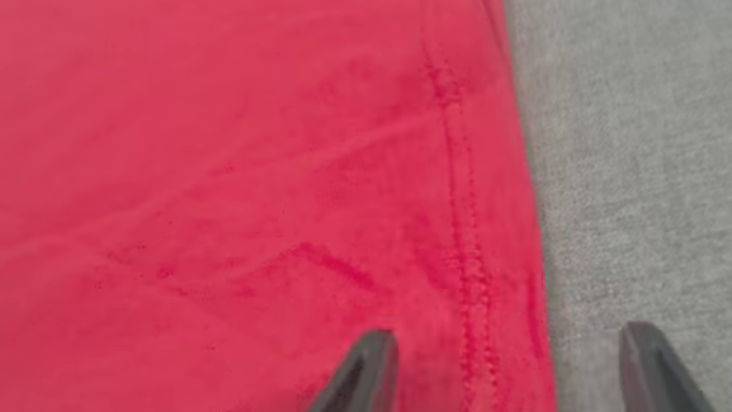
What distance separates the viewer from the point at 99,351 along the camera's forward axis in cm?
16.0

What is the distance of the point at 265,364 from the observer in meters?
0.134

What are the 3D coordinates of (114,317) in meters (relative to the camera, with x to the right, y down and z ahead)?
(-0.059, 0.027, 0.162)

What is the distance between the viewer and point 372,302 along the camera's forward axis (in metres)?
0.129

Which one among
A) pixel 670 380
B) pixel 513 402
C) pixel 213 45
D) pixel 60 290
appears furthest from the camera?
pixel 213 45

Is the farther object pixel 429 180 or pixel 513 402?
pixel 429 180

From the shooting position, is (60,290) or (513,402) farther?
(60,290)

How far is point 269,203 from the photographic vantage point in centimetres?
15.5

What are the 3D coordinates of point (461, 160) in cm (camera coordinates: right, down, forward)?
(2.0, -1.0, 13.6)

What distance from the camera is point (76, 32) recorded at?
0.827 feet

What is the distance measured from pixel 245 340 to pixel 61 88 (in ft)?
0.444

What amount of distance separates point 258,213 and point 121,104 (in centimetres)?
7.8

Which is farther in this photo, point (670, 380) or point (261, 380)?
point (261, 380)

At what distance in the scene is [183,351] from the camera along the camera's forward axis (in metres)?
0.147

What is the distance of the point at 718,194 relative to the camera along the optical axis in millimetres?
109

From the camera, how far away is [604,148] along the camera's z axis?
0.124 metres

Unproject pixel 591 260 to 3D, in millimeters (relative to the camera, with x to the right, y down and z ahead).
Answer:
(43, 10, 115)

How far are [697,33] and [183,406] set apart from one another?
0.445ft

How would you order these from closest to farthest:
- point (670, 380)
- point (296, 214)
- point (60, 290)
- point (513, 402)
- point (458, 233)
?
point (670, 380)
point (513, 402)
point (458, 233)
point (296, 214)
point (60, 290)

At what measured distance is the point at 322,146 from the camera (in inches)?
6.20

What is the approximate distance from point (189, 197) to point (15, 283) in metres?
0.054

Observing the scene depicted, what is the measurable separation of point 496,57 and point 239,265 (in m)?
0.075

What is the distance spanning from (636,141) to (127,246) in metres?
0.124
